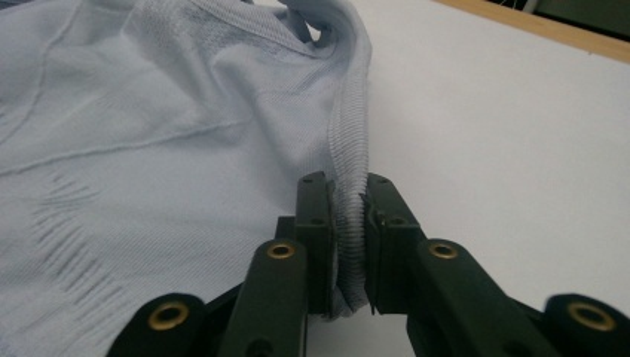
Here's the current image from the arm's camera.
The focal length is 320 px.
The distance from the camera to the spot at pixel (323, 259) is 7.7 centimeters.
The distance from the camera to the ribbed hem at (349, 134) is 13.0 centimeters.
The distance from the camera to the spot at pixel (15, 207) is 14.3 centimeters.
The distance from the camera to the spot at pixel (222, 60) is 20.4 centimeters.
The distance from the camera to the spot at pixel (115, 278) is 11.7 centimeters.
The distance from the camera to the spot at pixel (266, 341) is 4.8 centimeters.
